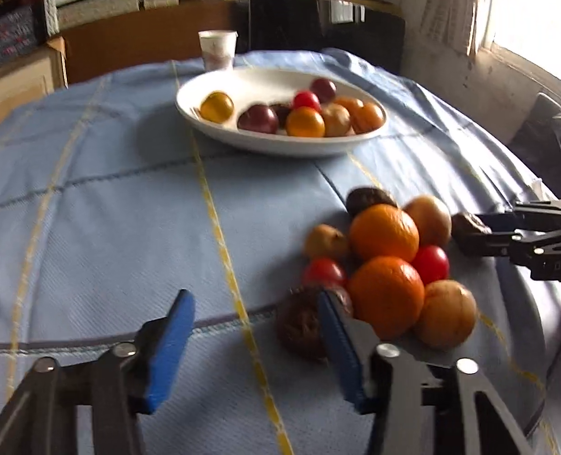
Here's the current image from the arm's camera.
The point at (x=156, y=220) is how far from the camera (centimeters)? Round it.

approximately 20 cm

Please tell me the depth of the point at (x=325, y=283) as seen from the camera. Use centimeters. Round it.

approximately 14 cm

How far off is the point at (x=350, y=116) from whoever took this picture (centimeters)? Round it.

approximately 28 cm

